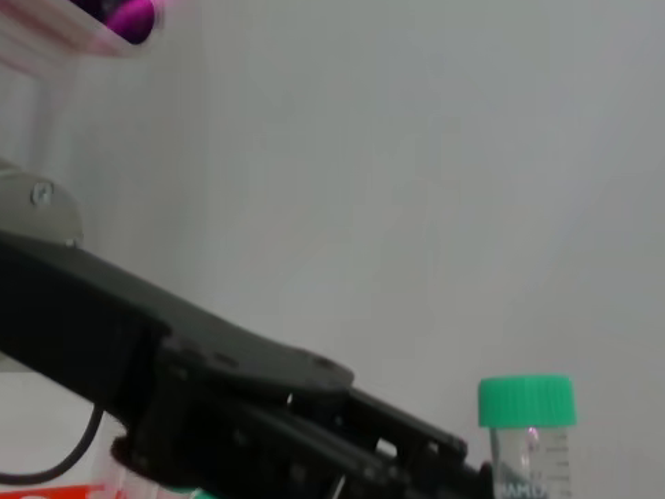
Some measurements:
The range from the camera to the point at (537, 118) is 0.49 m.
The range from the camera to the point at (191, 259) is 0.80 m.
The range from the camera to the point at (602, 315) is 0.45 m.
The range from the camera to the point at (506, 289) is 0.50 m.
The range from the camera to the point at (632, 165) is 0.44 m.
